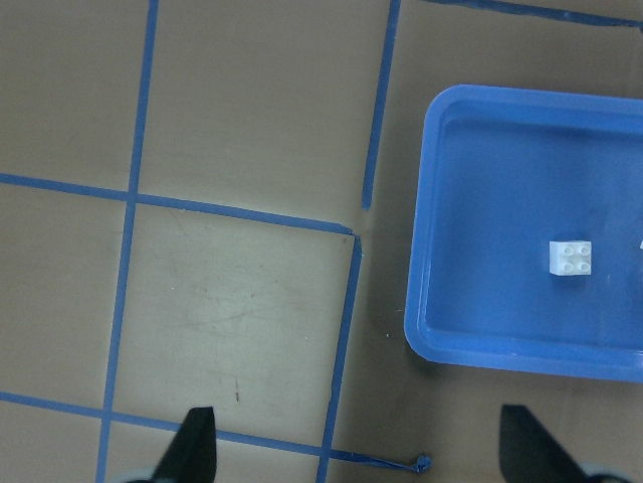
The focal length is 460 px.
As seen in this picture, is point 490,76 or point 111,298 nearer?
point 490,76

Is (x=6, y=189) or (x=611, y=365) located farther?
(x=6, y=189)

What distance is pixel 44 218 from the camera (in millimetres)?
492

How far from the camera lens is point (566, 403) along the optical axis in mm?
480

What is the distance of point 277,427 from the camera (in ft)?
1.631

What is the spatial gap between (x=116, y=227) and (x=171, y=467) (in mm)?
426

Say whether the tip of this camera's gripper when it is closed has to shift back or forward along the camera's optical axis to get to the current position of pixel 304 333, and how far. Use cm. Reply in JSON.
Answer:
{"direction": "forward", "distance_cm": 32.8}

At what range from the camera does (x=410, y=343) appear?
1.483ft

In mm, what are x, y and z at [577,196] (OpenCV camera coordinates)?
(251, -44, 463)

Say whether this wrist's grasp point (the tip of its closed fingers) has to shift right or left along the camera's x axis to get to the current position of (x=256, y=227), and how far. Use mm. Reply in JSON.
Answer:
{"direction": "left", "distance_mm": 83}

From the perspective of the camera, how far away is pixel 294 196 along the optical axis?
478 millimetres

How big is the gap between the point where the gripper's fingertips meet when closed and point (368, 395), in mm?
347

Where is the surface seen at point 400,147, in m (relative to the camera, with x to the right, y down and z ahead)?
(0.075, -0.094, 0.469)

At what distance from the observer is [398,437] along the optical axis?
49.1 cm

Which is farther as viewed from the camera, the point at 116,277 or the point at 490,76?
the point at 116,277

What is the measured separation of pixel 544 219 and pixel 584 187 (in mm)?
50

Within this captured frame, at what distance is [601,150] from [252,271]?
37.0 centimetres

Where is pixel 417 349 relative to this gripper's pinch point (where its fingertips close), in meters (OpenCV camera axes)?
(0.077, 0.047, 0.292)

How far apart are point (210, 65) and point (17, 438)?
1.501ft

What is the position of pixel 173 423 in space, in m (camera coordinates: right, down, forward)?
(-0.165, 0.197, 0.502)

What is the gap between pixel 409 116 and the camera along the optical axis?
18.37 inches

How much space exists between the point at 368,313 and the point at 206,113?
0.265 meters

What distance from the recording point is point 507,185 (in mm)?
466

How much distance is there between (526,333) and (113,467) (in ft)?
1.534

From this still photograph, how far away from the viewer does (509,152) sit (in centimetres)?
46.3
